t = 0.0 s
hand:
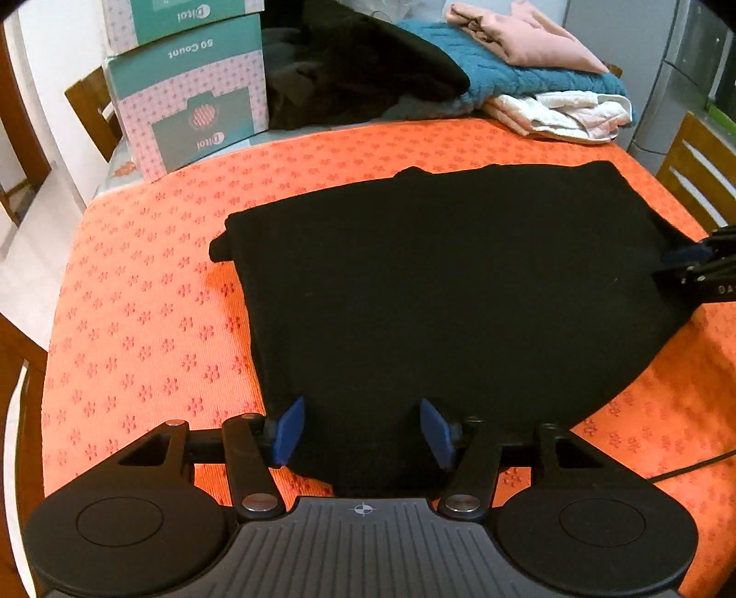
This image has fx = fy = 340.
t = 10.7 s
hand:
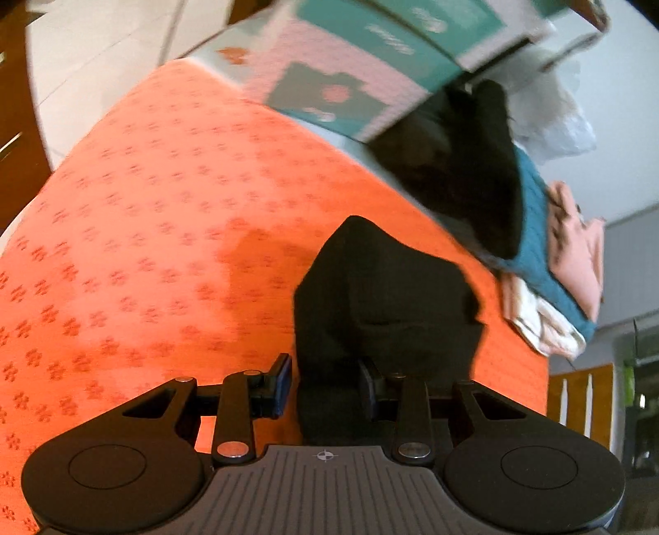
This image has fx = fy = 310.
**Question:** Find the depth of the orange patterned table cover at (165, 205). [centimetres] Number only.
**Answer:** 18.9

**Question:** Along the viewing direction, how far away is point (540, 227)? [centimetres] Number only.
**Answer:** 39.4

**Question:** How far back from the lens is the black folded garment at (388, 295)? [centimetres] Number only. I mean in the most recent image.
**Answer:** 17.5

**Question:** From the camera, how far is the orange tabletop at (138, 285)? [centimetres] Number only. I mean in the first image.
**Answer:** 21.8

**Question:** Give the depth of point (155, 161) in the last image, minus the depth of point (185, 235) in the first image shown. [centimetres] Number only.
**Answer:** -5.7

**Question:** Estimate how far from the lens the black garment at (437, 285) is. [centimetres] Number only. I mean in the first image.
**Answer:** 18.3

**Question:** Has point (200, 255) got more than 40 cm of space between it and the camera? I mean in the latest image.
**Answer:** no

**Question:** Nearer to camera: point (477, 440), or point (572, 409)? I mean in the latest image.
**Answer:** point (477, 440)

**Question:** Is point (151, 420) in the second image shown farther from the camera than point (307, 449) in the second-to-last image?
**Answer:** no

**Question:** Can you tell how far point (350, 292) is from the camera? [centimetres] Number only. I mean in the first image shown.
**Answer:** 17.5

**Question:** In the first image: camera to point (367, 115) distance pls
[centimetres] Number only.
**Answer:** 36.1

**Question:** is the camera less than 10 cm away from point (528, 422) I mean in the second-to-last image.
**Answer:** no

